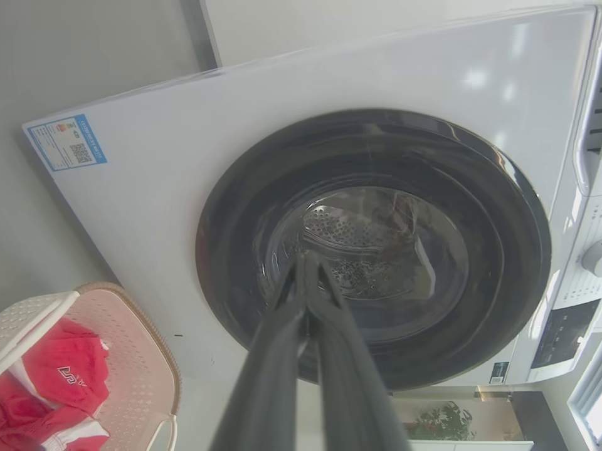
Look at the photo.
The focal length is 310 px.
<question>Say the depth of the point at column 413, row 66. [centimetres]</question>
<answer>32.2</answer>
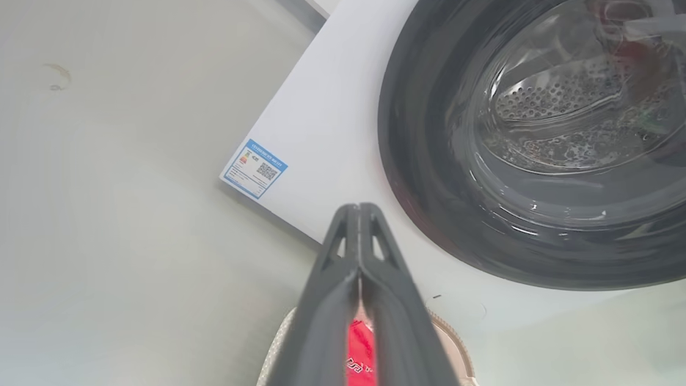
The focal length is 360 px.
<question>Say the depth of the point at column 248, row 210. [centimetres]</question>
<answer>65.4</answer>
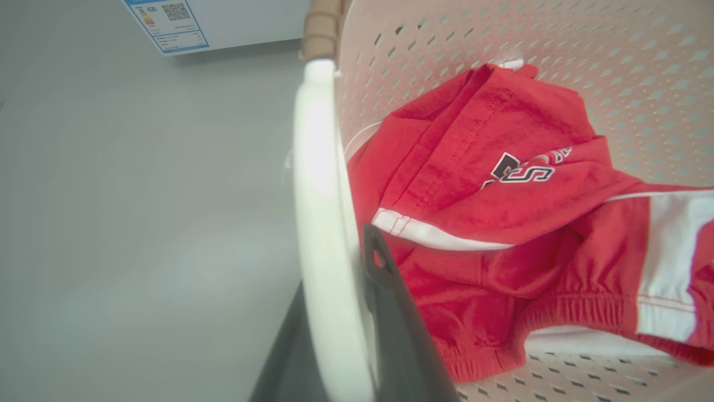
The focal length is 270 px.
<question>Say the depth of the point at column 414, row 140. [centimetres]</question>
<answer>19.4</answer>
